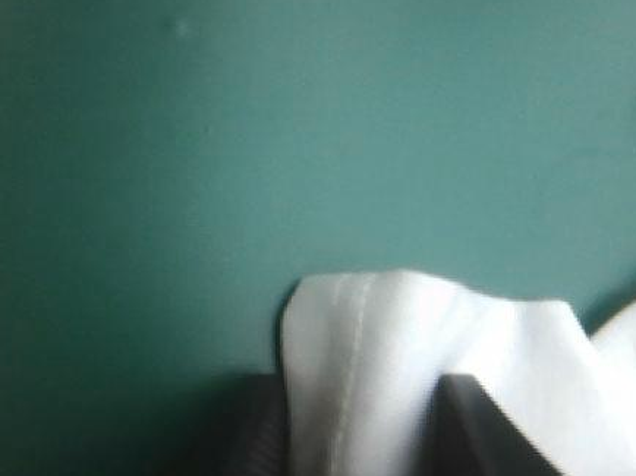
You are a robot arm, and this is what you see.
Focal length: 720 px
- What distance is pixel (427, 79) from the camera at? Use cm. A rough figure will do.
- 14 centimetres
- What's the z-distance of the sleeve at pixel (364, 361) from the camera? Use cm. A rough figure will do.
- 12 centimetres
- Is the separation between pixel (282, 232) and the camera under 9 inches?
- yes
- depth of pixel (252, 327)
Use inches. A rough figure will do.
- 5 inches
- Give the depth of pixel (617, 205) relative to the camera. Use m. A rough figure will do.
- 0.15 metres
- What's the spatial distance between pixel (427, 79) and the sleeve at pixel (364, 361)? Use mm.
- 57 millimetres
